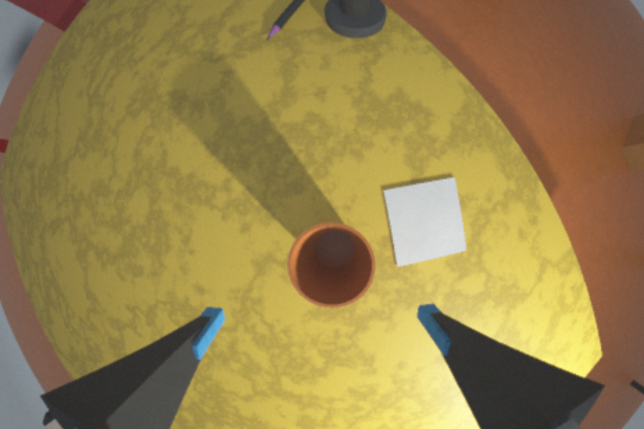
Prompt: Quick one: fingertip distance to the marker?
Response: approx. 0.399 meters

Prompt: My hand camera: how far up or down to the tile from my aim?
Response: 0.016 meters up

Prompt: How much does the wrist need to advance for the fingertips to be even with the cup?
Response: approx. 0.196 meters

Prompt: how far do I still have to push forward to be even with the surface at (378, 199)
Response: approx. 0.202 meters

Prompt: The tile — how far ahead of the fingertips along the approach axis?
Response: approx. 0.190 meters

